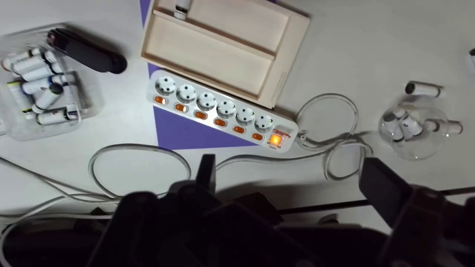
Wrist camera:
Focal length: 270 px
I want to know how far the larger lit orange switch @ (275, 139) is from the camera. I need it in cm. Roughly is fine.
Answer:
57 centimetres.
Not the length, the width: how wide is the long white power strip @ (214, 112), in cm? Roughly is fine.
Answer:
7 centimetres.
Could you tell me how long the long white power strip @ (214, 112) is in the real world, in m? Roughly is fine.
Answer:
0.32 metres.
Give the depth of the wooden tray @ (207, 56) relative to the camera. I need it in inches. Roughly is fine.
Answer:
22 inches.
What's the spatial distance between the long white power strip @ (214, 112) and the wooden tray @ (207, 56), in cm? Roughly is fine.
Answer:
11 centimetres.
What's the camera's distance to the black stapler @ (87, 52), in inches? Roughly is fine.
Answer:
20 inches.
